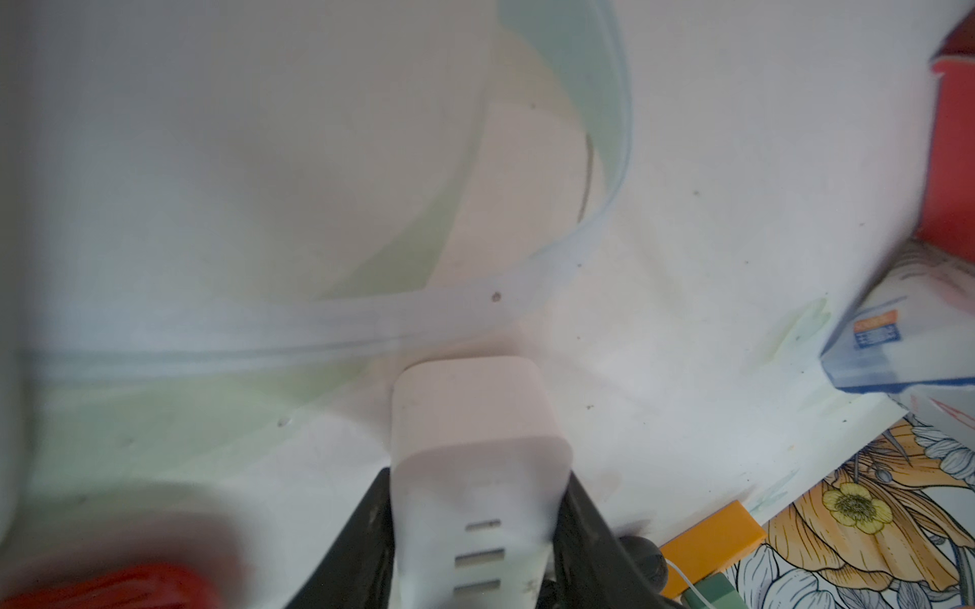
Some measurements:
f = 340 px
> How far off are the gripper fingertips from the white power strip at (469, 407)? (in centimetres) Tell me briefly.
approx 3.4 cm
